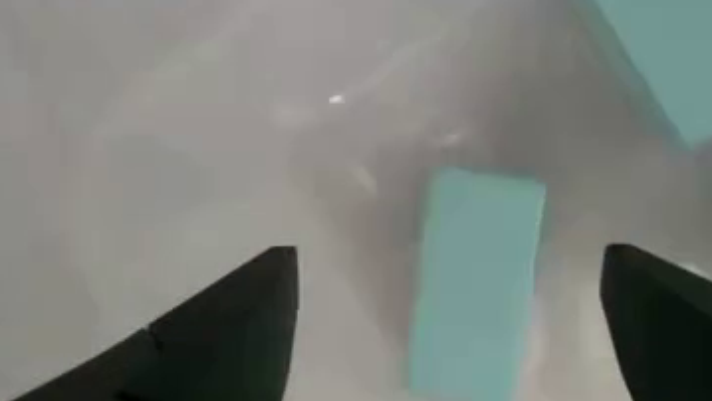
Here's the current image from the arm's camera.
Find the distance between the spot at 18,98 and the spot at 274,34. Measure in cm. Close to 9.0 cm.
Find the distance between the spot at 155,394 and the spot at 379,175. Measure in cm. Close to 13.0 cm.
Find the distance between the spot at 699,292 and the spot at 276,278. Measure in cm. Close to 5.9 cm.
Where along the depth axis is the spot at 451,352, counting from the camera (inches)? 6.8 in from the camera.
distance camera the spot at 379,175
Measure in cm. I'd say 18.9 cm.
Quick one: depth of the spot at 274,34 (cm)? I'd say 19.1 cm.
